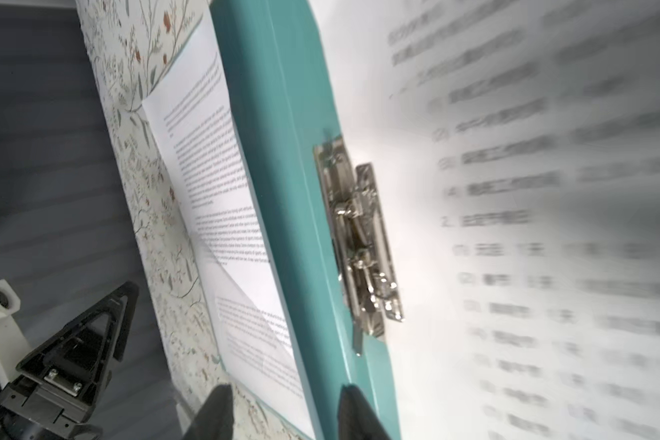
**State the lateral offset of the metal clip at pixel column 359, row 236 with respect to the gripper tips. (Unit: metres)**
0.037 m to the right

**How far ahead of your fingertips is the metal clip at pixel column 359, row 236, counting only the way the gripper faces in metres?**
0.079 m

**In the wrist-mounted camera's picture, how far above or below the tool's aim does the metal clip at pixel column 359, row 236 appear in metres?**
0.004 m up

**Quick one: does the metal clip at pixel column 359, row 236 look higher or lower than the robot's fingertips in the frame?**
higher

